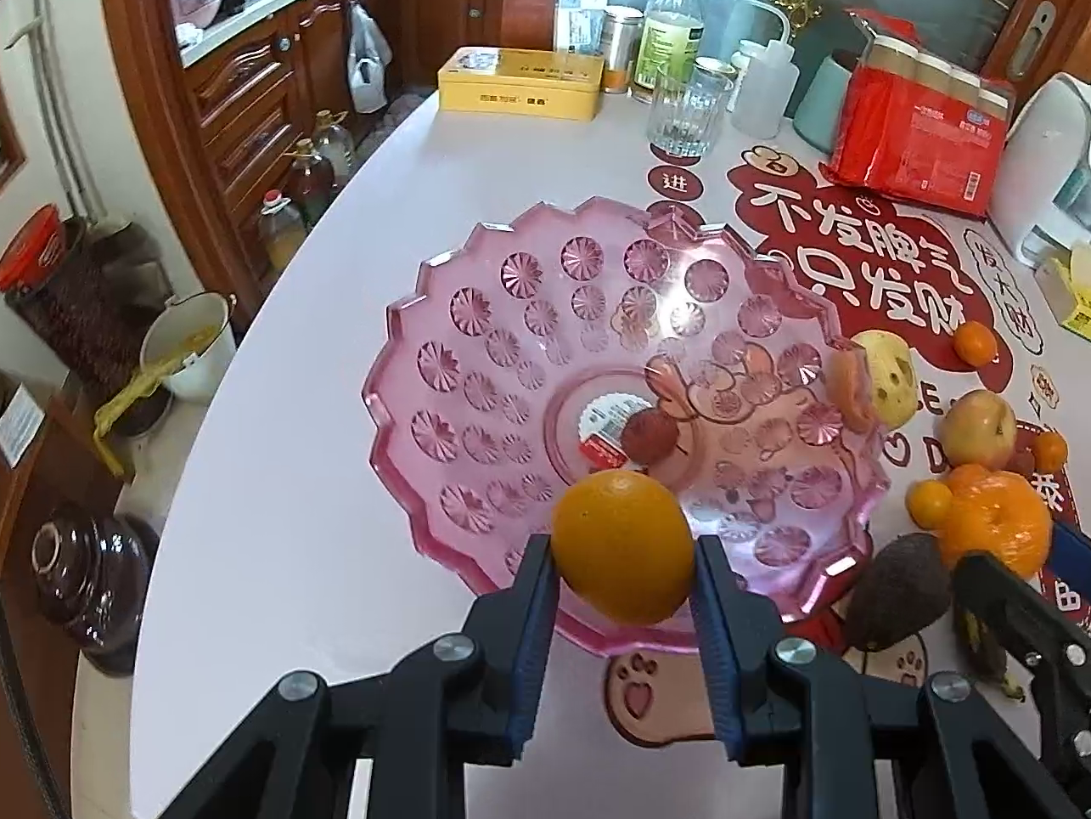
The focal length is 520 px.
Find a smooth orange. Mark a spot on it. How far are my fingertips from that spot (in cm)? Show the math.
Where the fingertips would meet: pixel (615, 556), depth ≈ 13.1 cm
Smooth orange: pixel (624, 549), depth ≈ 10.5 cm
Ahead = object depth - fingertip depth = 10.5 - 13.1 = -2.6 cm
Right of the fingertips ≈ 0.2 cm
Down from the fingertips ≈ -0.8 cm
Straight-line distance = √(ahead² + right² + down²) = √((-2.6)² + 0.2² + (-0.8)²) = 2.7 cm
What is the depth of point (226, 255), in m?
0.95
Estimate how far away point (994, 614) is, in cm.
11.3
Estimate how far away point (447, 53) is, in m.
1.64
